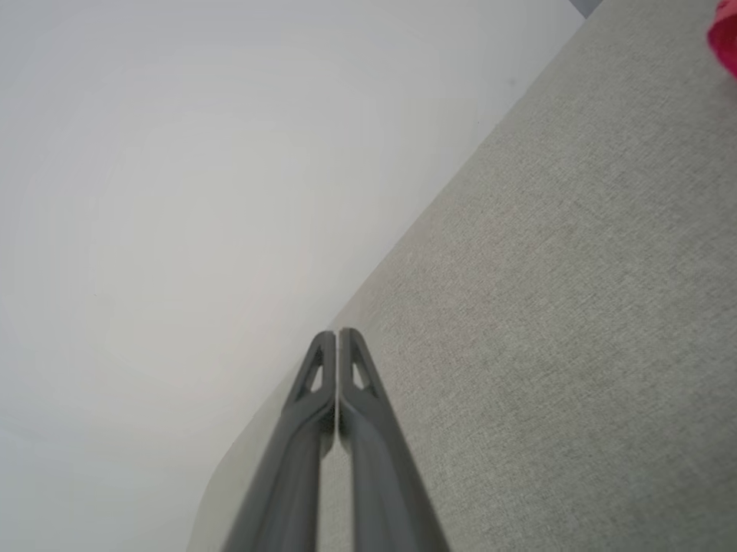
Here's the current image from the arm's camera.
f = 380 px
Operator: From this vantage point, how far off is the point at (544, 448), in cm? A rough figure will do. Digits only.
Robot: 18
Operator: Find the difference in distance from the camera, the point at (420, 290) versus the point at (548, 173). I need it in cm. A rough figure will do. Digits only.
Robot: 6
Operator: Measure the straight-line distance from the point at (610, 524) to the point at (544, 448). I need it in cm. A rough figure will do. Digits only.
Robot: 4
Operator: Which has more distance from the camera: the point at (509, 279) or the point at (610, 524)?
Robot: point at (509, 279)
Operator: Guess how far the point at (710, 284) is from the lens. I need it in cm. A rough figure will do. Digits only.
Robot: 16
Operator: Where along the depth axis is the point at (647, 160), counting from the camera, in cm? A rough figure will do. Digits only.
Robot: 21
